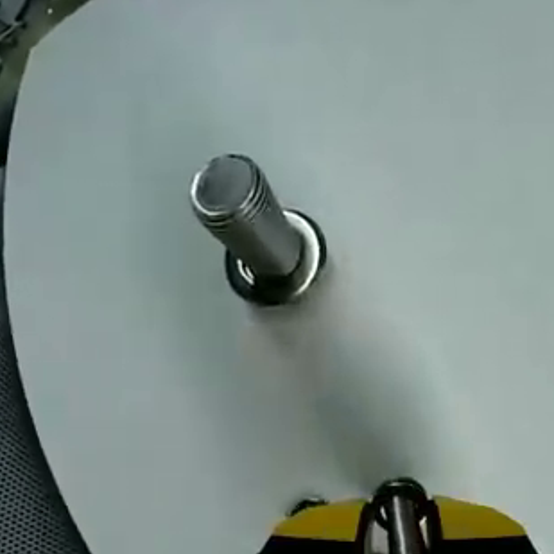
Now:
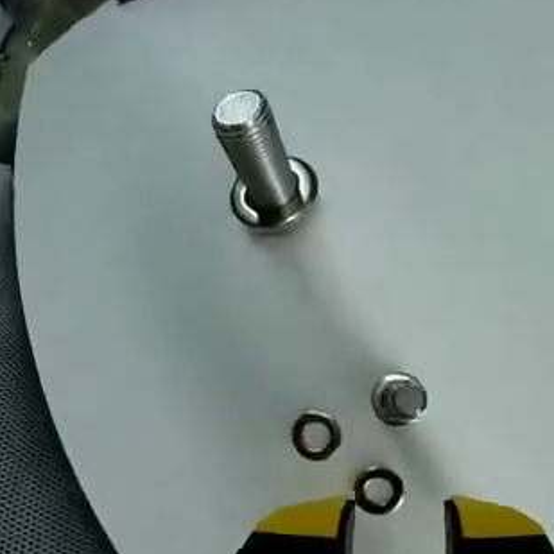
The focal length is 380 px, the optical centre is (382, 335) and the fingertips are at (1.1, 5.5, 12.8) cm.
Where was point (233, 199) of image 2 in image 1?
[229, 267]
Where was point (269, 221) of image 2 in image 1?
[273, 292]
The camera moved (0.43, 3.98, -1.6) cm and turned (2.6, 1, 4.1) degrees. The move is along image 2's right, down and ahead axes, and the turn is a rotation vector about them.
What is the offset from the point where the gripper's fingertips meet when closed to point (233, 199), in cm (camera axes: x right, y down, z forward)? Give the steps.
Match in image 1: (229, 267)
Lens distortion: too large to triangulate
Estimated depth ≈ 14.4 cm
Right of the camera ≈ -6.3 cm
Down from the camera ≈ -5.7 cm
From the fingertips = (right, down, depth) − fingertips = (-6.3, -5.7, 14.4) − (1.1, 5.5, 12.8) = (-7.4, -11.2, 1.6) cm
Would closing now pinch that exact spot? no
